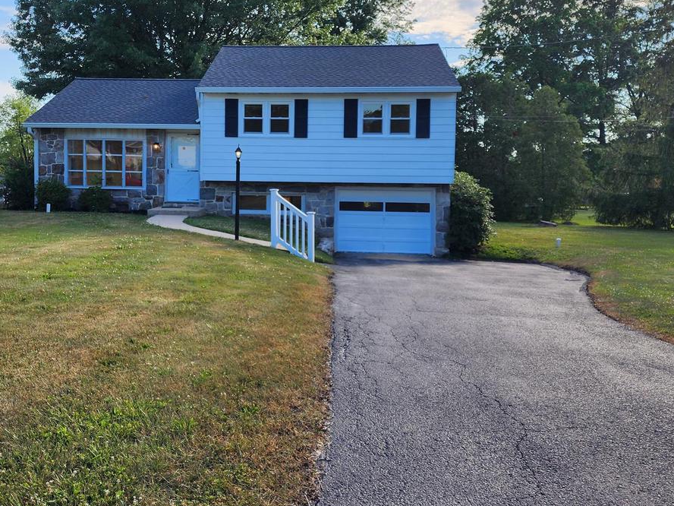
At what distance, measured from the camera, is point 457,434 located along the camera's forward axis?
389cm

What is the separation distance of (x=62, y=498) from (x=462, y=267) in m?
11.9

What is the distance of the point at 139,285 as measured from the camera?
6.79 m

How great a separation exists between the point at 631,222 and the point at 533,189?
501 centimetres

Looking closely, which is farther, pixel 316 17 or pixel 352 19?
pixel 352 19

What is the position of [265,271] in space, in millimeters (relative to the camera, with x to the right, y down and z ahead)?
(-1390, 322, 9038)

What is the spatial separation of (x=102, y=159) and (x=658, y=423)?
17.5m

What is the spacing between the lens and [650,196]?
26874mm

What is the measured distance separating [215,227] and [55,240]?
4.54 m

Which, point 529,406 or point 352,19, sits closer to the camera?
point 529,406

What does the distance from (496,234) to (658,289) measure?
10.1 m

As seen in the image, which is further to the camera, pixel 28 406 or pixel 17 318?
pixel 17 318

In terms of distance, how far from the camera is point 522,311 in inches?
322

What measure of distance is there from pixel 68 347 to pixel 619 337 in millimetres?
6568

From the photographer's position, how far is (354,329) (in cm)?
667

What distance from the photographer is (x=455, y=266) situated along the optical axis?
539 inches

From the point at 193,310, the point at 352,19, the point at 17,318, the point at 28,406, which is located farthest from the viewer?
the point at 352,19

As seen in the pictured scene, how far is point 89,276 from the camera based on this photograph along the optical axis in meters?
7.04

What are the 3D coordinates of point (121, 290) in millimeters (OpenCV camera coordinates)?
(-3021, 518, 6434)

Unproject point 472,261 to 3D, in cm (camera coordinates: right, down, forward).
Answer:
(384, 17, 1501)

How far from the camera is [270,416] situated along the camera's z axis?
3677 mm

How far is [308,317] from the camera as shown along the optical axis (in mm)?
6715

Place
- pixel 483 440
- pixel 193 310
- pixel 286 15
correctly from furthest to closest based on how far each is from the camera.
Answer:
pixel 286 15 > pixel 193 310 > pixel 483 440
